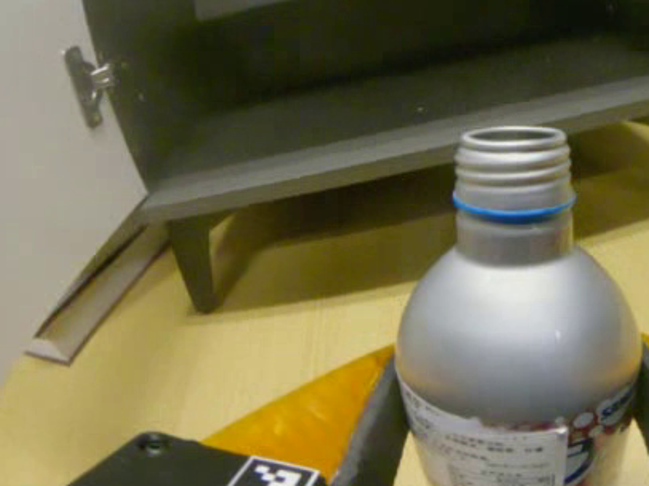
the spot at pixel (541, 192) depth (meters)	0.092
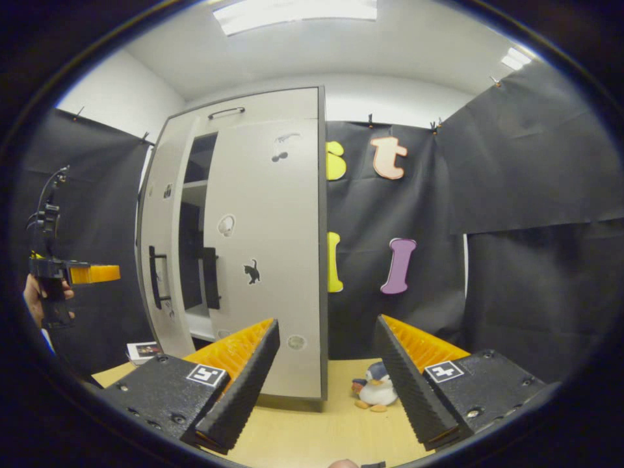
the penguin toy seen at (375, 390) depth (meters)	0.463
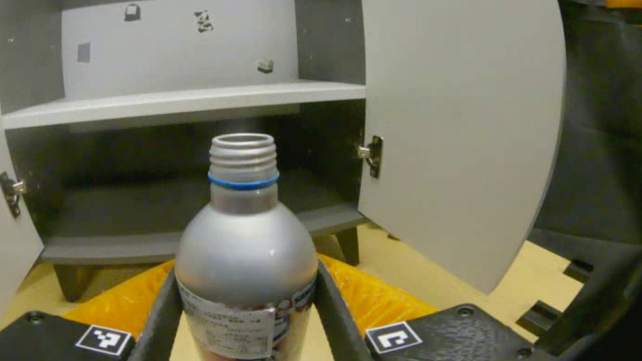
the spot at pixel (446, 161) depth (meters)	0.271
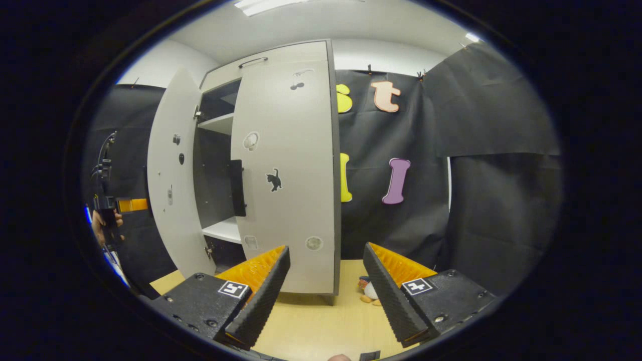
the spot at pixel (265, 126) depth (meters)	0.355
